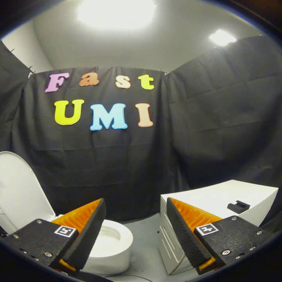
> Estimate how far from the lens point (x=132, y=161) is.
121.4 cm
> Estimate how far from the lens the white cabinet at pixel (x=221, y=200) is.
38.1 cm
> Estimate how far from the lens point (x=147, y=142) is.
131.1 cm
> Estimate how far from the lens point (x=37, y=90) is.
103.7 cm
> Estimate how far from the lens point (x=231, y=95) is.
79.6 cm
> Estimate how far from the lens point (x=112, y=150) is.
117.2 cm
